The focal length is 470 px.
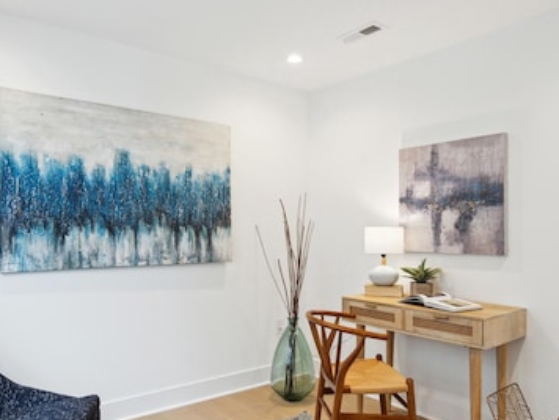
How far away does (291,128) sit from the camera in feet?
13.7

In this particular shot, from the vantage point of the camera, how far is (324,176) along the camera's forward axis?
4107 millimetres

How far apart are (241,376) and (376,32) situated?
2681mm

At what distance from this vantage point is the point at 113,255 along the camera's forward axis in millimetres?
3034

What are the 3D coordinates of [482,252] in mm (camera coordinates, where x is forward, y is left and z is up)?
(2973, -1252, -265)

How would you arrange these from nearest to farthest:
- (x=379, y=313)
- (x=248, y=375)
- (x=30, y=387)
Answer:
1. (x=30, y=387)
2. (x=379, y=313)
3. (x=248, y=375)

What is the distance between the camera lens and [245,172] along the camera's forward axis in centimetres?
381

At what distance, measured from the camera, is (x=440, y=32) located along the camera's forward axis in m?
3.02

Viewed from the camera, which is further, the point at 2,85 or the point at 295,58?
the point at 295,58

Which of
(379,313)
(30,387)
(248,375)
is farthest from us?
(248,375)

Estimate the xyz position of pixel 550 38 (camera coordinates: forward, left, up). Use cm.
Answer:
(276, -152, 96)

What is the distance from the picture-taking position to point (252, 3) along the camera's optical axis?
263cm

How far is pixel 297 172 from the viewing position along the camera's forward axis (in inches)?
165

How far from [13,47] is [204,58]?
1.26 meters

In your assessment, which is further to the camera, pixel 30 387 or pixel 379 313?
pixel 379 313

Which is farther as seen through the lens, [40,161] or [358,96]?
[358,96]

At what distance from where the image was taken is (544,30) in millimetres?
2792

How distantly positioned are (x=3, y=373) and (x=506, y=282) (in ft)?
9.90

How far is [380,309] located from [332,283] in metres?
1.02

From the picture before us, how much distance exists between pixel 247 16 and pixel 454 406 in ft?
9.07

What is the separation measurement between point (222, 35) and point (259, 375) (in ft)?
8.52

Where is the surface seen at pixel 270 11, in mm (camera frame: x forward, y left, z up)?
(2727, 55, 1127)

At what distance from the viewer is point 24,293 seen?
8.93 ft
